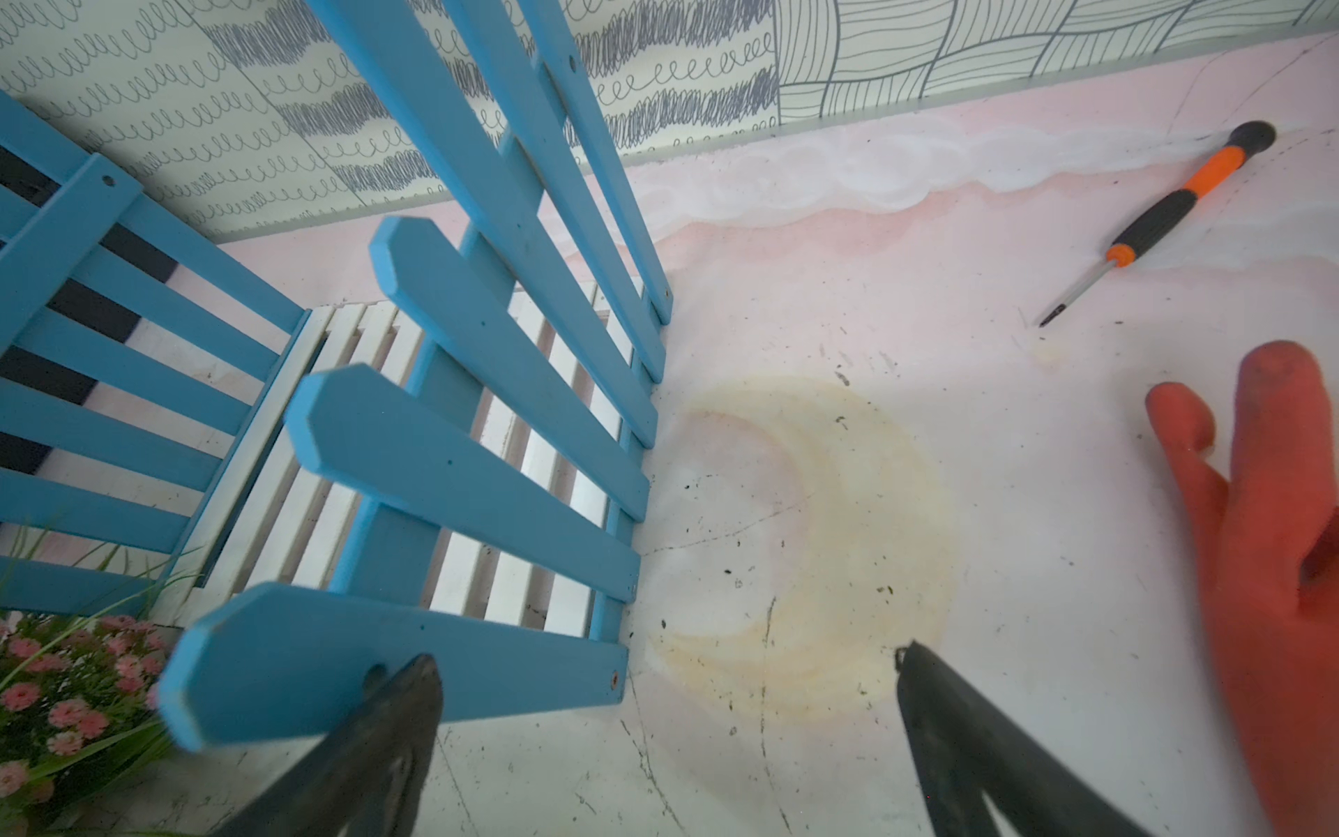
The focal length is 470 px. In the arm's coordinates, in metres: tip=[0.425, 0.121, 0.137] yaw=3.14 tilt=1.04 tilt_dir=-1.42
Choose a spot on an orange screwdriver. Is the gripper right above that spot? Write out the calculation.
Orange screwdriver: pixel (1123, 251)
Where the gripper would land: (737, 701)
Error right in the image ≈ 0.198 m
Error up in the image ≈ 0.170 m
Image right, in the arm's axes = (cos(yaw), sin(yaw)) = (cos(3.14), sin(3.14)) = (-1.000, 0.002)
Image up, in the arm's axes = (-sin(yaw), cos(yaw)) = (-0.002, -1.000)
Move = error right × image right + error up × image up = 0.198 × (-1.000, 0.002) + 0.170 × (-0.002, -1.000) = (-0.198, -0.170) m
New position = tip + move = (0.425, 0.121) + (-0.198, -0.170) = (0.227, -0.049) m
Distance to move = √((-0.198)² + (-0.170)²) = 0.261 m
Lined up (within 0.02 m)? 0.261 ≥ 0.02, so no
